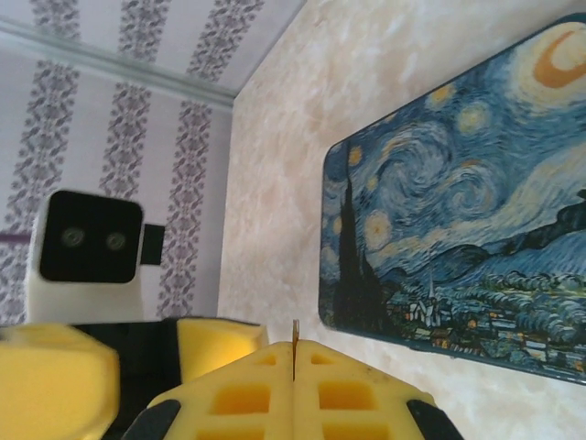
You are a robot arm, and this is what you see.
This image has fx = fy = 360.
<question>What's the range from the camera to the point at (180, 381)? [cm] A rough figure will do. Tell me briefly.</question>
<answer>It's 15 cm away.</answer>
<question>What's the range from the camera to the box lid @ (458, 211)? [cm] A rough figure will do. Tell me briefly.</question>
<answer>It's 16 cm away.</answer>
<question>What's the range from the camera to the point at (218, 277)? [cm] A rough figure will do. Tell me briefly.</question>
<answer>It's 77 cm away.</answer>
<question>What's the range from the camera to the point at (125, 235)? [cm] A rough figure will do. Tell me briefly.</question>
<answer>It's 17 cm away.</answer>
<question>What's the range from the camera to the point at (451, 361)? [cm] A rough figure will do. Tell me briefly.</question>
<answer>It's 24 cm away.</answer>
<question>What's the range from the camera to the point at (549, 138)? [cm] A rough figure will do. Tell me briefly.</question>
<answer>It's 13 cm away.</answer>
